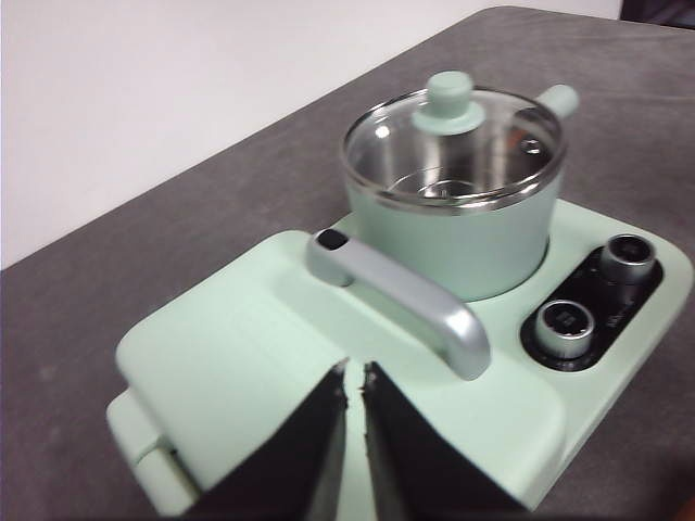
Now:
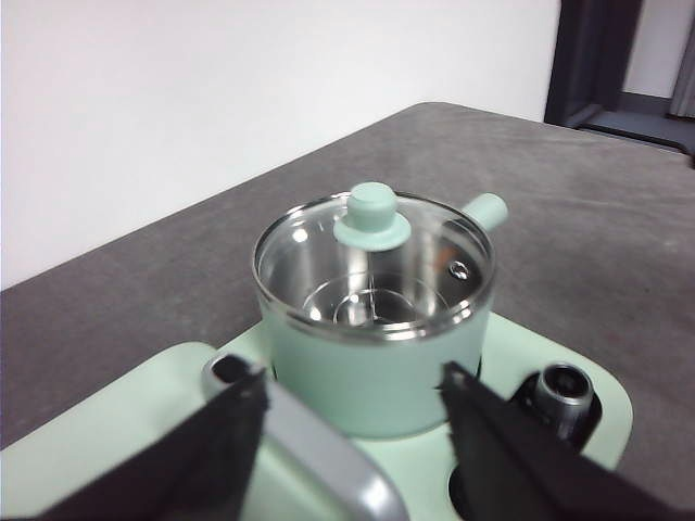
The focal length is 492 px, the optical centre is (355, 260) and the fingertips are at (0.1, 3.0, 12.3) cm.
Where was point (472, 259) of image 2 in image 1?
[543, 142]
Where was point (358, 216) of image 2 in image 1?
[437, 103]
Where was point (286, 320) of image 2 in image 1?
[375, 199]
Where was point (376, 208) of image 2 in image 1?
[455, 93]
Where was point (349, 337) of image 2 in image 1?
[431, 208]
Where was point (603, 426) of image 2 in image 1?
[664, 287]
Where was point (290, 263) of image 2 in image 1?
[375, 155]
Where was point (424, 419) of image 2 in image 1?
[499, 281]
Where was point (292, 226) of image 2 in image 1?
[375, 123]
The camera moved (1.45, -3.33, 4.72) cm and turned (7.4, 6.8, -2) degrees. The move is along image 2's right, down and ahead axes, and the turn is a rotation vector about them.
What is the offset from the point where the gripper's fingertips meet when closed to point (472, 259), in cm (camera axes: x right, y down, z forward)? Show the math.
Match in image 1: (543, 142)
Lens distortion: small
Corrected for the turn = (543, 142) rotated by (-7.4, -6.8, 2) degrees = (478, 216)
Shift in y = 216 - 259 = -43 px
Pixels from centre = 216 - 260 = -44 px
Depth = (focal length * move down - pixels from centre * move ahead) / shift = (492 * (-3.33) - (-44) * 4.72) / (-43) = (-1638.36 - (-207.68)) / (-43) = -1430.68 / (-43) = 33.3 cm
Right of the camera = (x - centre x) * depth / focal length = (472 - 355) * 33.3 / 492 = 7.9 cm
Down from the camera = (y - centre y) * depth / focal length = (259 - 260) * 33.3 / 492 = -0.1 cm
Offset = (right, down, depth) - fingertips = (7.9, -0.1, 33.3) - (0.1, 3.0, 12.3) = (7.8, -3.1, 21.0) cm
Is that point where the fingertips would close? no
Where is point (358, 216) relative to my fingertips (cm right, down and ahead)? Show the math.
Match in image 1: (437, 103)
Lens distortion: small
Corrected for the turn = (437, 103) rotated by (-7.4, -6.8, 2) degrees = (380, 174)
Shift in y = 174 - 216 = -42 px
Pixels from centre = 174 - 260 = -86 px
Depth = (focal length * move down - pixels from centre * move ahead) / shift = (492 * (-3.33) - (-86) * 4.72) / (-42) = (-1638.36 - (-405.92)) / (-42) = -1232.44 / (-42) = 29.3 cm
Right of the camera = (x - centre x) * depth / focal length = (358 - 355) * 29.3 / 492 = 0.2 cm
Down from the camera = (y - centre y) * depth / focal length = (216 - 260) * 29.3 / 492 = -2.6 cm
Offset = (right, down, depth) - fingertips = (0.2, -2.6, 29.3) - (0.1, 3.0, 12.3) = (0.1, -5.6, 17.0) cm
Is that point where the fingertips would close? no
